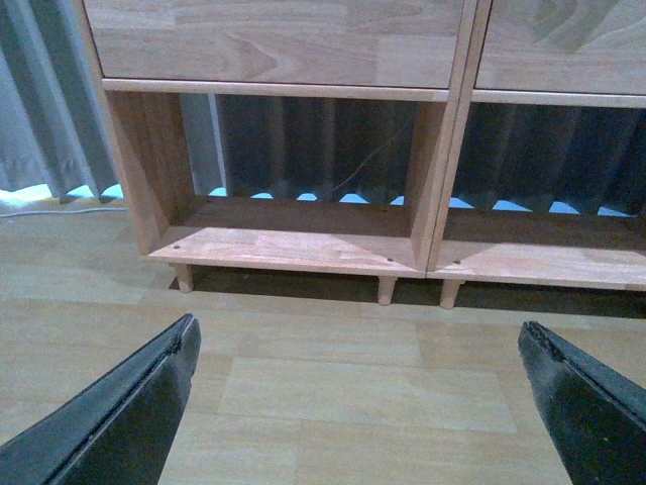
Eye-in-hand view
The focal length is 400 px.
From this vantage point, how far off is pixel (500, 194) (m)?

1.061 m.

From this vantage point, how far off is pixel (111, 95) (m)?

0.647 m.

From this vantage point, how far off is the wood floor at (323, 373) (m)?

0.739 m.

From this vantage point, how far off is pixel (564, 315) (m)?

0.860 m.

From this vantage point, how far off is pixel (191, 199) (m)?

1.020 m.

